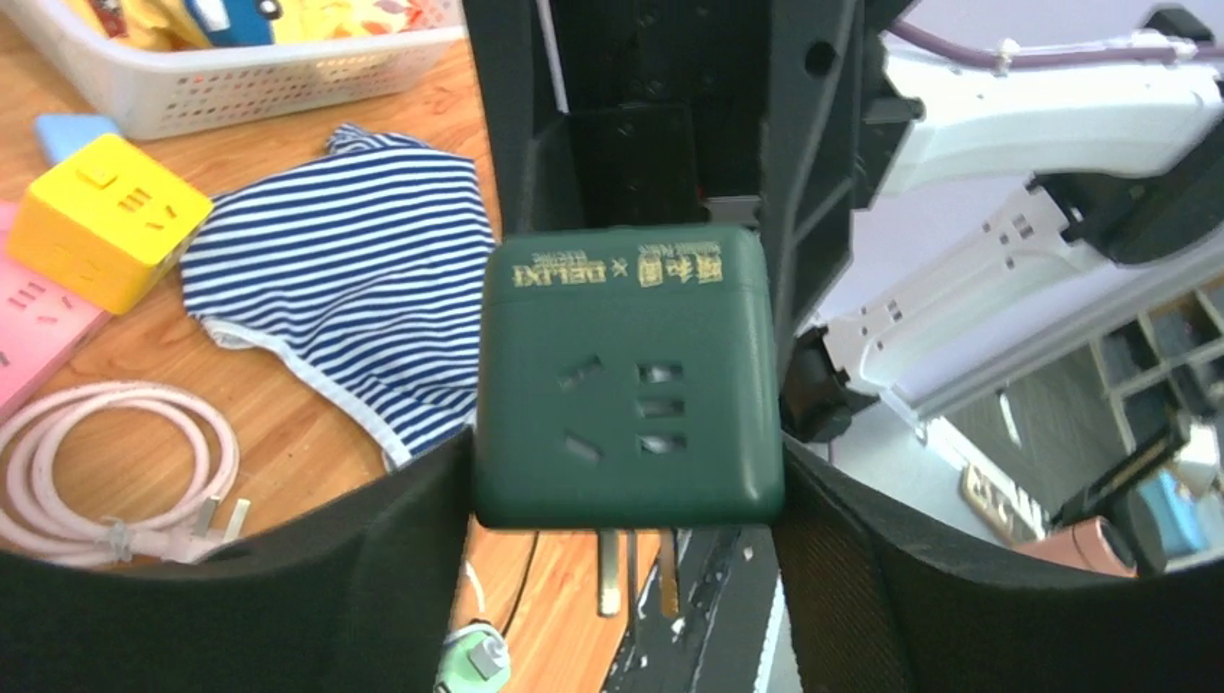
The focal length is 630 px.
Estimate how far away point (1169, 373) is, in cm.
404.9
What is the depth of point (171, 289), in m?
0.397
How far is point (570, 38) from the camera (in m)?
0.190
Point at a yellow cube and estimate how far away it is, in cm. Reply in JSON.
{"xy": [113, 215], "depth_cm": 31.0}
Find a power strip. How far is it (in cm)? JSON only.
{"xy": [48, 318], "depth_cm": 32.3}
